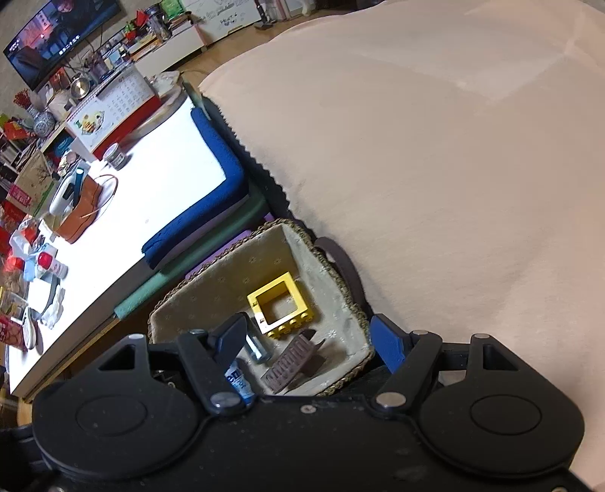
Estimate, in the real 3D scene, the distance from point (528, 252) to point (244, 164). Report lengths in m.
0.405
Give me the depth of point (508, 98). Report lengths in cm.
22.1
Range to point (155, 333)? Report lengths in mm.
299
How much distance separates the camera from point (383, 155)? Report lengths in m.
0.249
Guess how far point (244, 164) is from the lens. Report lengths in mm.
435
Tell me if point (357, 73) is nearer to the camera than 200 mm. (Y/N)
N
